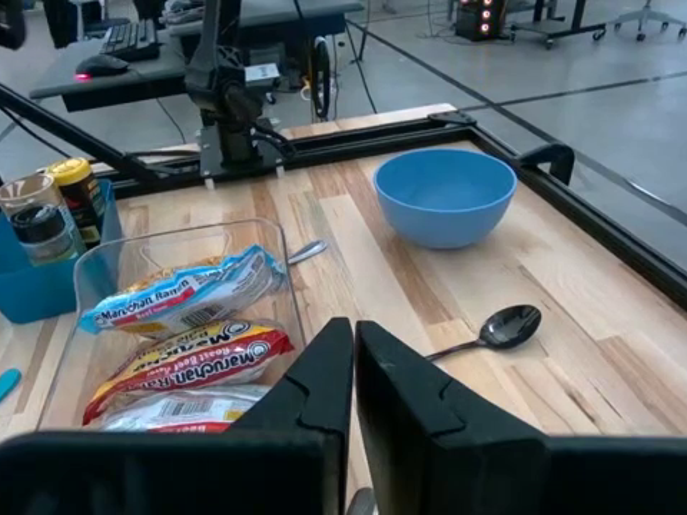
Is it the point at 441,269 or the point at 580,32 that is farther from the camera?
the point at 580,32

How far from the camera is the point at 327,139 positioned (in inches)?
30.28

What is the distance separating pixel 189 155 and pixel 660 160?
2682mm

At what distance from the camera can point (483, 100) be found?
346.5cm

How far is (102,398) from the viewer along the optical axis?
0.284 metres

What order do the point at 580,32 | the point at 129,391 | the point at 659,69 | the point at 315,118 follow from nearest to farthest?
the point at 129,391, the point at 315,118, the point at 659,69, the point at 580,32

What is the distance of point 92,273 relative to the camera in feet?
1.214

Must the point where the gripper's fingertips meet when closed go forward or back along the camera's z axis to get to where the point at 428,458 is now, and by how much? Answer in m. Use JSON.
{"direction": "back", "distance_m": 0.050}

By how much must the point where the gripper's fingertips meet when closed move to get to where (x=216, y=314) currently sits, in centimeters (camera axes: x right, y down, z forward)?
(-9.6, 2.3, 22.8)

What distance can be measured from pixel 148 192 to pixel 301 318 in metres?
0.378

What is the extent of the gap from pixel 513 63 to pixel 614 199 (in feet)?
7.764

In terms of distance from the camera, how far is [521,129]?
3.015 m

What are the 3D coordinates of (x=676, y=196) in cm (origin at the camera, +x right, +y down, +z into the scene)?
(156.1, -28.6, 229.0)

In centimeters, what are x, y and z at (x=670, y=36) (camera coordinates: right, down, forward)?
(300.6, -204.0, 449.2)

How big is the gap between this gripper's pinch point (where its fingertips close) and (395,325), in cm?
33.2

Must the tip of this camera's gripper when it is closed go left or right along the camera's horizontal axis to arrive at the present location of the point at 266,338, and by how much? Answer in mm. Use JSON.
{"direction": "left", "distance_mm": 57}

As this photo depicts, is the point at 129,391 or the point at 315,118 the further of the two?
the point at 315,118

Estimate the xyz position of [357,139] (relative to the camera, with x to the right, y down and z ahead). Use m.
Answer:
(0.021, -0.193, 0.766)

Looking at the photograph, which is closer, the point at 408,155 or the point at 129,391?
the point at 129,391

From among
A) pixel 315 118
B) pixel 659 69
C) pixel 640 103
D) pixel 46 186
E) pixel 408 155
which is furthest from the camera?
pixel 659 69

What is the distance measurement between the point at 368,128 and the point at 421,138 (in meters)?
0.098

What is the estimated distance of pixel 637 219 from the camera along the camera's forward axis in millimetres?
2154

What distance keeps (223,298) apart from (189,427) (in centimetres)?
10.0

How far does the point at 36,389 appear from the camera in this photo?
1.275ft

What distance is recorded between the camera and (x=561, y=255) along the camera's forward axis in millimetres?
507

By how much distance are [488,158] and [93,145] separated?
523 millimetres

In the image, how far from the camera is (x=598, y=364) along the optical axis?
0.389 meters
